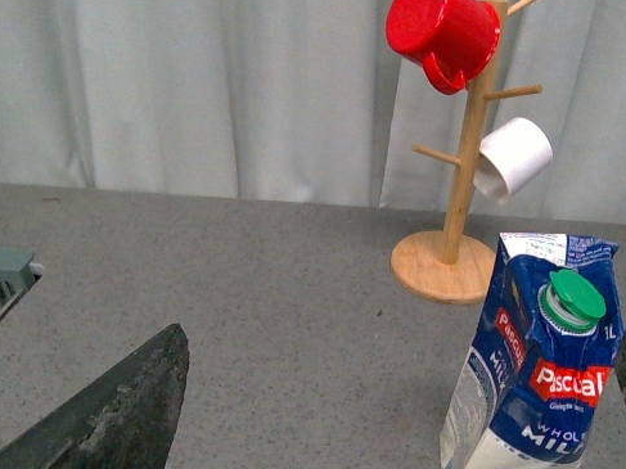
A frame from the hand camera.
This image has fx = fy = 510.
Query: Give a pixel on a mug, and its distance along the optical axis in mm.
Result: 441,27, 391 millimetres
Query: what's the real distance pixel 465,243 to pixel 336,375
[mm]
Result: 261 millimetres
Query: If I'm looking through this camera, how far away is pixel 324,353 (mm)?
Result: 481 millimetres
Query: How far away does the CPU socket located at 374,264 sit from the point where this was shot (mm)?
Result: can't see any CPU socket
